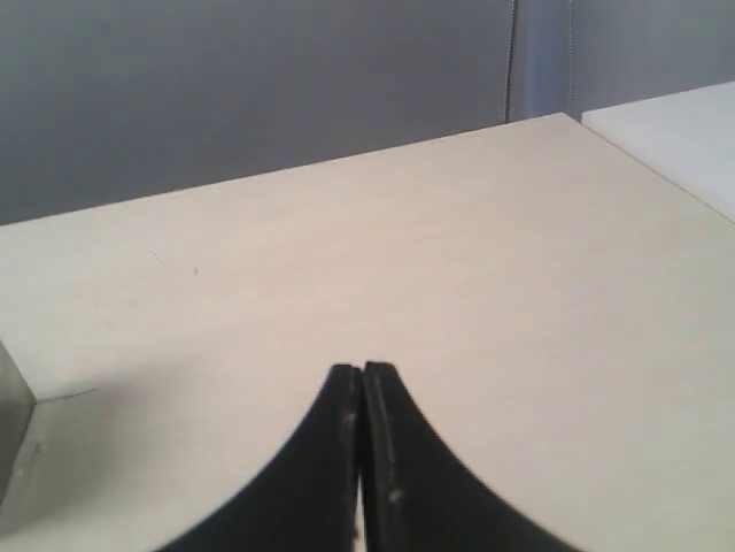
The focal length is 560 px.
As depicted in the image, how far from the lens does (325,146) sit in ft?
2.874

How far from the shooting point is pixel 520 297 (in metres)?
0.427

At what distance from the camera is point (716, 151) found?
57.0 centimetres

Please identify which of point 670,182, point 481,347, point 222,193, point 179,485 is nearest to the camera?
point 179,485

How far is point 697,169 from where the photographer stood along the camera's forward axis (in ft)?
1.787

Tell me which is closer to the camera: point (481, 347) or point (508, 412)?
point (508, 412)

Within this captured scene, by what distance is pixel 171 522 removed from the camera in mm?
307

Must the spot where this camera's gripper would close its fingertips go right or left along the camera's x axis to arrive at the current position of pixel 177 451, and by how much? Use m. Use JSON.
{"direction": "left", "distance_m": 0.114}

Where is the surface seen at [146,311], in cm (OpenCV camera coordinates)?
(-18.1, 4.8, 46.8)

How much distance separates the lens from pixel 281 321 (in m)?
0.437

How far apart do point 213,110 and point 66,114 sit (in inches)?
7.36

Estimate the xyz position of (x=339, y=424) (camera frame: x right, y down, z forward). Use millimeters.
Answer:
(-4, 27, 90)

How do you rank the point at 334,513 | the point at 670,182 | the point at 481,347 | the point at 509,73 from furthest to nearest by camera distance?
the point at 509,73 → the point at 670,182 → the point at 481,347 → the point at 334,513

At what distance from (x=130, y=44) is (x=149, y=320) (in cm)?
44.6

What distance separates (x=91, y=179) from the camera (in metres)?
0.801

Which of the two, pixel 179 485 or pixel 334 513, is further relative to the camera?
pixel 179 485

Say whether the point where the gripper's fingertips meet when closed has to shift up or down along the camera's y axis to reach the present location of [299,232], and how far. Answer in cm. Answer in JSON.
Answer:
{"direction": "up", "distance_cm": 5.1}

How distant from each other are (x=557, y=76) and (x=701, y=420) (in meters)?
0.702

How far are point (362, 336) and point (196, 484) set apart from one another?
0.146 meters

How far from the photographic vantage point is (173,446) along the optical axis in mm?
349

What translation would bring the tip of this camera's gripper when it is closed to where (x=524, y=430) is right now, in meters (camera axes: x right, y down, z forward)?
(0.092, 0.071, 0.209)

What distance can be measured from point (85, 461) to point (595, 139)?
572 millimetres

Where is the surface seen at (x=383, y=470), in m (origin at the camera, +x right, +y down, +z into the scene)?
(0.002, 0.030, 0.079)

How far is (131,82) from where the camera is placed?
75.8 cm

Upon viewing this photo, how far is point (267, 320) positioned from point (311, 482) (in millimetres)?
375

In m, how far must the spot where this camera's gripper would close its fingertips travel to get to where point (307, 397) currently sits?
0.260
